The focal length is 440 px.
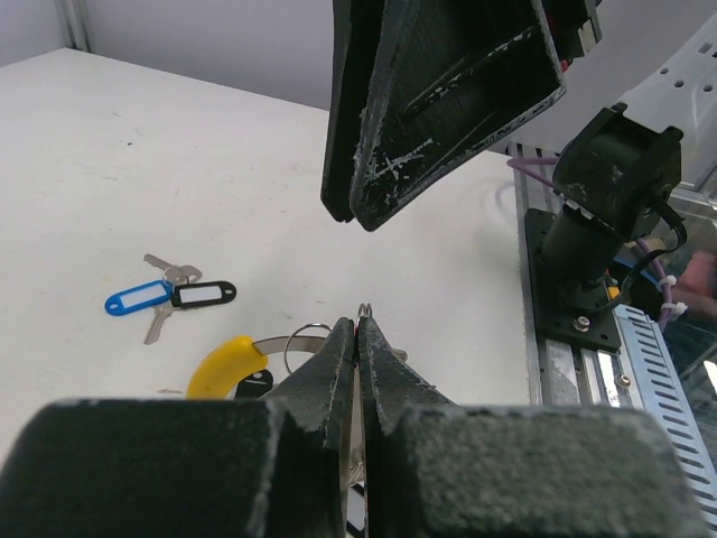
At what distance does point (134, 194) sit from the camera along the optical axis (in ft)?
1.38

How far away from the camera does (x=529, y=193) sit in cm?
55.1

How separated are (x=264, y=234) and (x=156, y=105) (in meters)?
0.30

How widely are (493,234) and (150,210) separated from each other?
343 mm

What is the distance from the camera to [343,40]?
0.15 m

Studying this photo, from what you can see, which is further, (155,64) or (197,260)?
(155,64)

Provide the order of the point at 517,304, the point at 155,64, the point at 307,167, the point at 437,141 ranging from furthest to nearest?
the point at 155,64, the point at 307,167, the point at 517,304, the point at 437,141

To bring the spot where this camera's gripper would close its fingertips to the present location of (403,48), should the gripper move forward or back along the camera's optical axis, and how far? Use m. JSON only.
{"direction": "back", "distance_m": 0.023}

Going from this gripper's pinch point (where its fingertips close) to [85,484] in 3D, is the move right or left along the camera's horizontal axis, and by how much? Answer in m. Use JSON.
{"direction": "left", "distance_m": 0.019}

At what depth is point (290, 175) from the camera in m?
0.49

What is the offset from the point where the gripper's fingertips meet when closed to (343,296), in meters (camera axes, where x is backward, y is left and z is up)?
(-0.213, 0.013, -0.001)

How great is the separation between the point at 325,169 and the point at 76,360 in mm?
230

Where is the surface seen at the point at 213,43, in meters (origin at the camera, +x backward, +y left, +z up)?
(-0.677, 0.226, 0.358)

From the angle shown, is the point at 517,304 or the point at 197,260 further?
the point at 517,304

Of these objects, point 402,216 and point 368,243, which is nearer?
point 368,243

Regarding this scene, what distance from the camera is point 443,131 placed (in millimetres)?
143

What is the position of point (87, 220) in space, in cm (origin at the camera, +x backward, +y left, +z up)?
(-38.2, 23.8, 4.7)

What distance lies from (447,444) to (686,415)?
0.39 meters

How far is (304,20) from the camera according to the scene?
628 millimetres

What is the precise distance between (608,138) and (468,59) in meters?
0.26

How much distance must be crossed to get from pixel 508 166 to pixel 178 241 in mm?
437

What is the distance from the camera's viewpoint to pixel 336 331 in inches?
5.03

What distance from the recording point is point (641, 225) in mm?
347

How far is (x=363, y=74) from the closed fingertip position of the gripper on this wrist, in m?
0.09

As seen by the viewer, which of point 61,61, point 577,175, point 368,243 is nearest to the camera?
point 577,175

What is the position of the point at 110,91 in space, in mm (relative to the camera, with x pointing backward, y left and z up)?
(-582, 333, 244)

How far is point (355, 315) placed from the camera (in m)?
0.35
